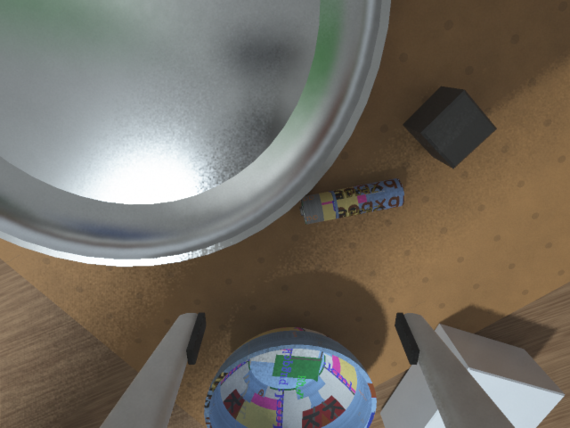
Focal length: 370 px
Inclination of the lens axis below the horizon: 67 degrees
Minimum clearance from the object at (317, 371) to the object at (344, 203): 56 mm
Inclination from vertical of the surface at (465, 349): 0 degrees
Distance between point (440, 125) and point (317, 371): 164 mm
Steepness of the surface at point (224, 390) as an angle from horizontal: 60 degrees
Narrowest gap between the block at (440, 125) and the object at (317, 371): 103 mm
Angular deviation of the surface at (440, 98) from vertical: 0 degrees
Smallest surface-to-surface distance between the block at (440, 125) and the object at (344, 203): 19 mm
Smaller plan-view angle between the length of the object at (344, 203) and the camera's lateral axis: 10 degrees
